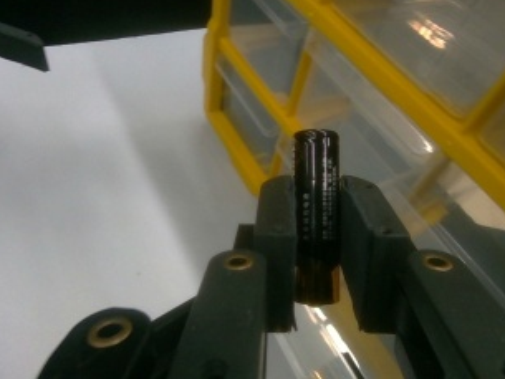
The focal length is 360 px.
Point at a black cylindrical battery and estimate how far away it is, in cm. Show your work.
Position in the image: (313, 171)
Opposite edges: (317, 129), (317, 303)
Size in pixels = 303 − 129 = 174 px
Physical size ≈ 4.4 cm
Depth = focal length × physical size / size in pixels = 360 × 4.4 / 174 = 9.1 cm
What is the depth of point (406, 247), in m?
0.073
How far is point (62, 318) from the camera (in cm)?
27.9
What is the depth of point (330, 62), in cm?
22.6
